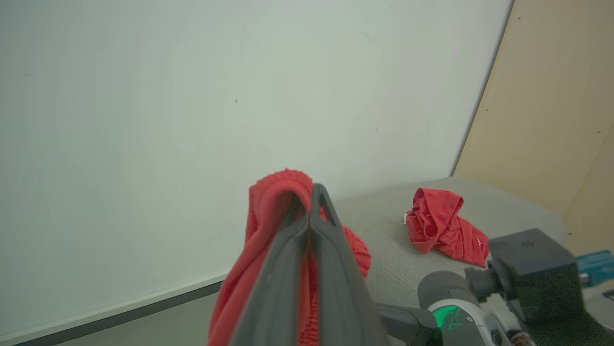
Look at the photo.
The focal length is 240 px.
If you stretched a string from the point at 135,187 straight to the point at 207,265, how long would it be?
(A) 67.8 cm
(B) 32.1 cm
(B)
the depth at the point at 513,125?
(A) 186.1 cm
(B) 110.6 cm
(B)
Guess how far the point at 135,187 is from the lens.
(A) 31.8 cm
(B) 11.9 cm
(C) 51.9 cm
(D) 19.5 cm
(C)
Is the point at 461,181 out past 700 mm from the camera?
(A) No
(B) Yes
(B)
